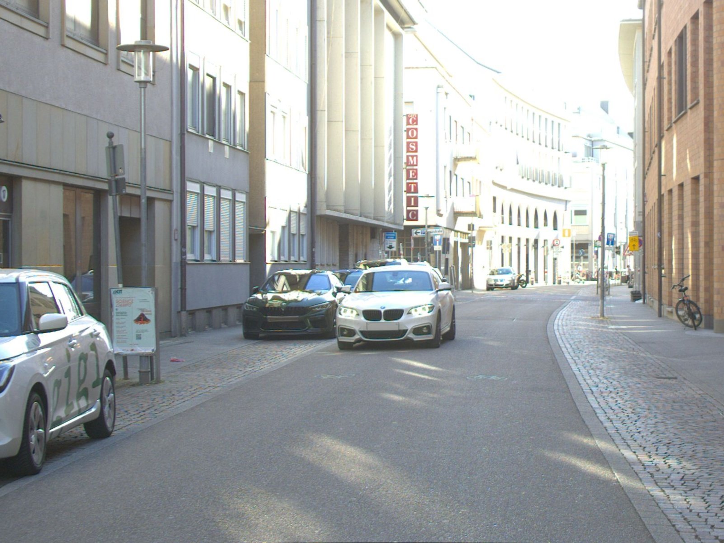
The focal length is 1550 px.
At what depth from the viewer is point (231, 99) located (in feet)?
114

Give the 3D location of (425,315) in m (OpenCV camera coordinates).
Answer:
(1.07, 0.73, 26.09)

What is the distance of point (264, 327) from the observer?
3096 centimetres

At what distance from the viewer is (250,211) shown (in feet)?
120

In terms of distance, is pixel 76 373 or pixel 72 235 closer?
pixel 76 373

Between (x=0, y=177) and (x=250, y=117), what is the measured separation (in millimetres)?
16123

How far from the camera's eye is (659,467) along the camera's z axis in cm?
1154

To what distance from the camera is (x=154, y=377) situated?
20.9 m

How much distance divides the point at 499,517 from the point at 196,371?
524 inches

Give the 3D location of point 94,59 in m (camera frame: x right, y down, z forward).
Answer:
(-4.34, -3.41, 25.22)

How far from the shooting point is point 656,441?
515 inches

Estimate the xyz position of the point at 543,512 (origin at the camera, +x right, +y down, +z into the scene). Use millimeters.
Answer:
(1063, 1405, 9087)

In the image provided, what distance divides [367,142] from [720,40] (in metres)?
22.3

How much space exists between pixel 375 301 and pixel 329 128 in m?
21.8

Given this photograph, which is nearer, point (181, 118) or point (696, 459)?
point (696, 459)

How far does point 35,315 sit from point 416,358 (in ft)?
39.0

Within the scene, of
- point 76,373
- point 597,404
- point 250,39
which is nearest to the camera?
point 76,373

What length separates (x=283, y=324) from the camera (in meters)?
31.2

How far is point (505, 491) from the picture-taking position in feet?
32.6

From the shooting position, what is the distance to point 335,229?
164ft

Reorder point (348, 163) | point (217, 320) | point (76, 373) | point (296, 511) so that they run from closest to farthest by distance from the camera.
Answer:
point (296, 511), point (76, 373), point (217, 320), point (348, 163)

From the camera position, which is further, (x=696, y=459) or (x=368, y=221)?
(x=368, y=221)

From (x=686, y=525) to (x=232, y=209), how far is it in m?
26.6
